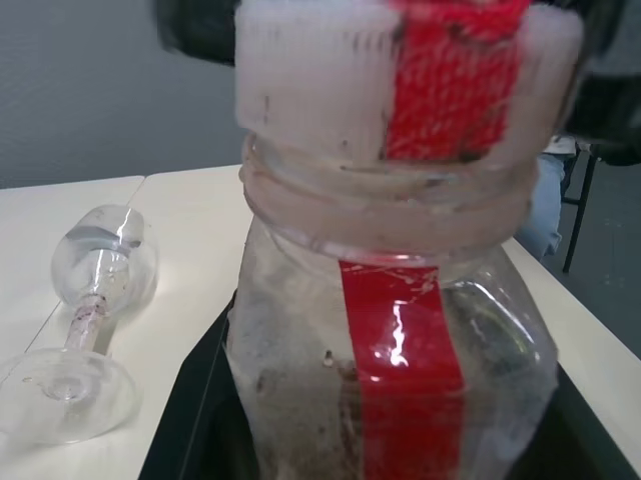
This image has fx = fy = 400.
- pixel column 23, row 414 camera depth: 23.2 centimetres
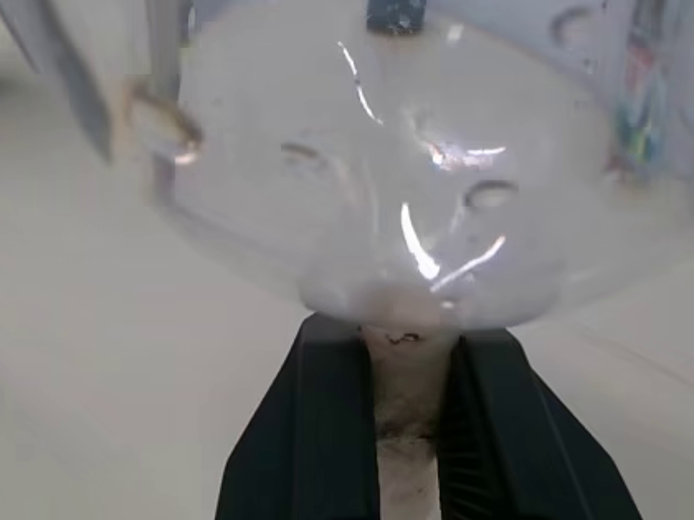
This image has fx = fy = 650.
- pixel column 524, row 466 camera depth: 6.4 centimetres
